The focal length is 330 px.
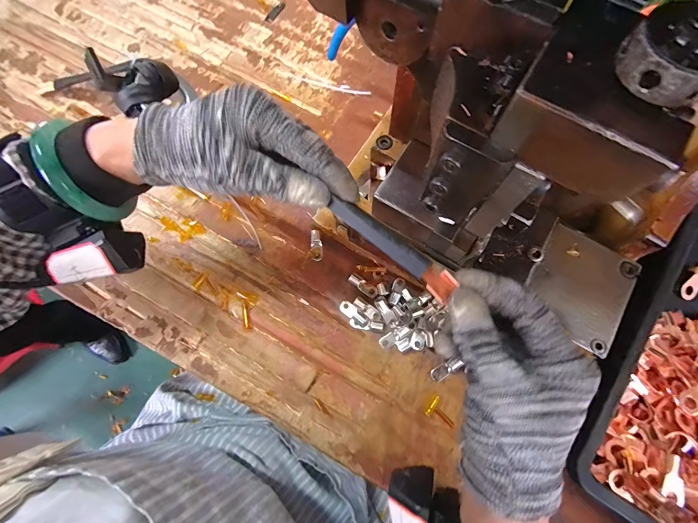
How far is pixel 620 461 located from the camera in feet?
0.86

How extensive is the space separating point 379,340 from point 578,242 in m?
0.19

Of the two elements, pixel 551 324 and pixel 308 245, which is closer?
pixel 551 324

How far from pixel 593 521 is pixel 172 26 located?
718 mm

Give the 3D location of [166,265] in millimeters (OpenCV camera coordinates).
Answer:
(-193, 5, 354)

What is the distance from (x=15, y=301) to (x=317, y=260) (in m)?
0.24

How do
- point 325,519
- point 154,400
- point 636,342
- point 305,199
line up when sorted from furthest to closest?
point 154,400
point 325,519
point 636,342
point 305,199

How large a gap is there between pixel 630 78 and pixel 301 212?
30.0cm

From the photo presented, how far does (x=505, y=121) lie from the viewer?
12.0 cm

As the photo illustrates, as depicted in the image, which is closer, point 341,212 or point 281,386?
point 341,212

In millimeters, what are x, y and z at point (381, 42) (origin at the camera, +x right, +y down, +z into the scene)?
(17, -115, 174)

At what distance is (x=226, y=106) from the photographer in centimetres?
18.4

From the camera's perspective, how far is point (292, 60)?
1.412ft

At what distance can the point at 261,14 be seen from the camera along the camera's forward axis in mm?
452

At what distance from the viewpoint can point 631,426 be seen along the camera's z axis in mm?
277

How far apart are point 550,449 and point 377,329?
7.33 inches

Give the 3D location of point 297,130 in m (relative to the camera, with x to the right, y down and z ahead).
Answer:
(-0.030, -0.077, 0.194)

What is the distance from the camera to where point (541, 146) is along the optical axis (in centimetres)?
11.8

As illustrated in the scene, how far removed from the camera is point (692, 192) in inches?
9.30

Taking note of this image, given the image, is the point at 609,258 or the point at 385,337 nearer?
the point at 609,258

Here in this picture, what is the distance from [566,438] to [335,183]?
183 mm

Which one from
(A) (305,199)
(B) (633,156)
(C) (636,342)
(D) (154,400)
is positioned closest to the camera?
(B) (633,156)

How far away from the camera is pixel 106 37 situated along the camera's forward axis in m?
0.45
